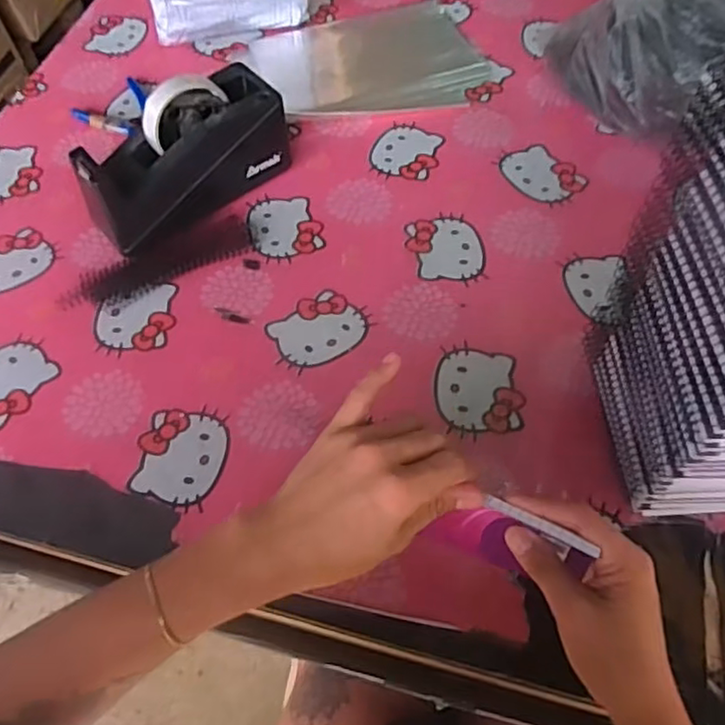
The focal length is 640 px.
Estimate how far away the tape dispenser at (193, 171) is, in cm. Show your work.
Endpoints: (87, 209), (282, 97)
Actual span ≈ 21.7 cm
Apparent span = √((282 - 87)² + (209 - 97)²) = 225 px
Depth = focal length × actual span / apparent span = 640 × 21.7 / 225 = 61.7 cm
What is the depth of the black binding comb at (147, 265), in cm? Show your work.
Endpoints: (61, 303), (249, 229)
Actual span ≈ 19.4 cm
Apparent span = √((249 - 61)² + (303 - 229)²) = 202 px
Depth = focal length × actual span / apparent span = 640 × 19.4 / 202 = 61.5 cm
